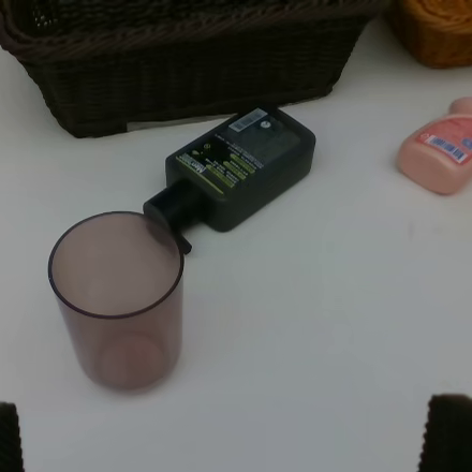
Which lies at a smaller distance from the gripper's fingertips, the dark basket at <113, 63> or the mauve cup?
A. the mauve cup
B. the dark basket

A

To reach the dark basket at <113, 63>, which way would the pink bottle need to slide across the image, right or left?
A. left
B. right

A

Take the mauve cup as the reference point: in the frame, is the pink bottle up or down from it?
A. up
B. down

A

